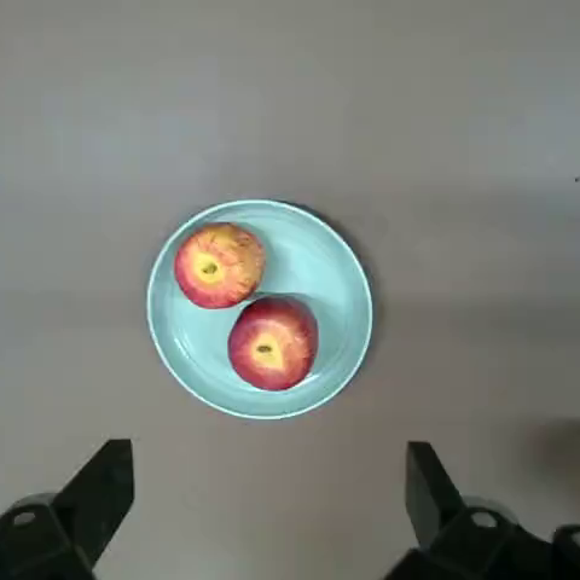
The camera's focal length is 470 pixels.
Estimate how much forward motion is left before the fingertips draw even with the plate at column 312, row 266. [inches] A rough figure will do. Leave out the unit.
10
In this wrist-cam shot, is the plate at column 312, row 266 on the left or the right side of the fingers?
right
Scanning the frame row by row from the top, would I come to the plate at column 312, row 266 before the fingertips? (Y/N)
Y
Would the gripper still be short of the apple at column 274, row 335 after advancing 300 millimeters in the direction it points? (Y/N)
N
